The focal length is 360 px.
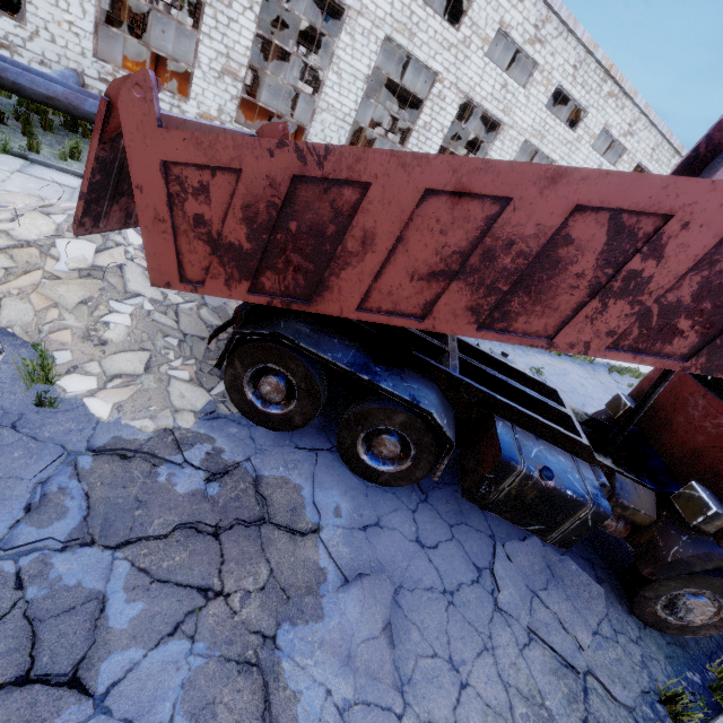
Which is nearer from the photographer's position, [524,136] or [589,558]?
[589,558]

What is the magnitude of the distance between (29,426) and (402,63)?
124ft

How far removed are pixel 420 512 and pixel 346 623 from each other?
183 cm

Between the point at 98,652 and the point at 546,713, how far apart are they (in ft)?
13.0

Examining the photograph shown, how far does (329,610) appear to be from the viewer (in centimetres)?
327

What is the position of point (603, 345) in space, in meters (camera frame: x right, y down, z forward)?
(2.14, -0.14, 3.19)

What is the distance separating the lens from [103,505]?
10.6 feet

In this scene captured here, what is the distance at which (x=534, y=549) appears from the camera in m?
5.09

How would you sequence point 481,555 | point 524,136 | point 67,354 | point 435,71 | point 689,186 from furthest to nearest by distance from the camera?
point 524,136 > point 435,71 > point 481,555 > point 67,354 > point 689,186

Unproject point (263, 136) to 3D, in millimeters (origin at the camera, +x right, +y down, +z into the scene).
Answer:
(-1545, -3563, 5715)

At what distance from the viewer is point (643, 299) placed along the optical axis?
297 cm

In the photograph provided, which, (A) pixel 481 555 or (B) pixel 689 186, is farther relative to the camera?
(A) pixel 481 555

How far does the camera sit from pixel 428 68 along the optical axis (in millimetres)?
15414

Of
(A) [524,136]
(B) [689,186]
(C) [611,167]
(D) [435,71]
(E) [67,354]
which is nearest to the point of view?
(B) [689,186]

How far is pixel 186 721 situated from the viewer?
2.43 metres

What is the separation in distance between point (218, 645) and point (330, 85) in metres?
17.7

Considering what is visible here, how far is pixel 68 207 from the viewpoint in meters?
5.04

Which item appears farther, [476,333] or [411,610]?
[411,610]

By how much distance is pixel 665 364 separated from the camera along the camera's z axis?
10.3ft

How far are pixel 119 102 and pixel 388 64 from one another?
116 ft

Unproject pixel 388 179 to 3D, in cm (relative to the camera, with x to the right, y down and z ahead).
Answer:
(22, -149, 295)

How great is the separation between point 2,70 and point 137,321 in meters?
9.16

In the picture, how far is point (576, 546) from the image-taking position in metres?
5.62
